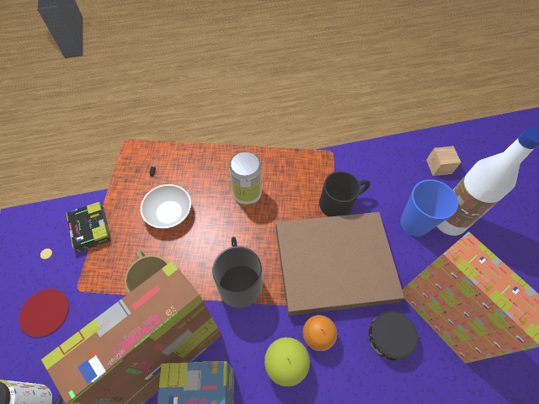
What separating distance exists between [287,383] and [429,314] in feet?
0.98

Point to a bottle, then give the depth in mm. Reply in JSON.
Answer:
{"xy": [488, 183], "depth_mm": 660}

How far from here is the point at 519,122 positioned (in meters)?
0.99

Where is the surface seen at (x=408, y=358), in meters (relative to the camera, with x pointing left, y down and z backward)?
(-0.262, 0.296, -0.699)

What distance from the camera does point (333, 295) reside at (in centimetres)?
72.0

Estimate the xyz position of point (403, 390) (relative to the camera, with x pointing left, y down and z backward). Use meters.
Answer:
(-0.244, 0.341, -0.674)

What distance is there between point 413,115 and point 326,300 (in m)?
1.40

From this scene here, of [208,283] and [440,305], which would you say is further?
[208,283]

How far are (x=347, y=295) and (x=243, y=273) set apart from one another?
0.21m

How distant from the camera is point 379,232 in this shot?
78.7 cm

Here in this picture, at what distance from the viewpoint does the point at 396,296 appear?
2.367 feet

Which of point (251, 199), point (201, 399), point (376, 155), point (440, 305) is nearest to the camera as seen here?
point (201, 399)

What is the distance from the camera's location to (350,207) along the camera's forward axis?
2.648 feet

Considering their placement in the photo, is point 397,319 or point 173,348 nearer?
point 173,348

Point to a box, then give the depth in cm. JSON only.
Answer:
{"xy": [476, 302], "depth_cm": 56.9}

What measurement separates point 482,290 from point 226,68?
1.74 m

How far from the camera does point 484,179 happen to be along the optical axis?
66.3 centimetres

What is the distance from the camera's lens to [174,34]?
2094 mm

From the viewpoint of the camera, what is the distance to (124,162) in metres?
0.91
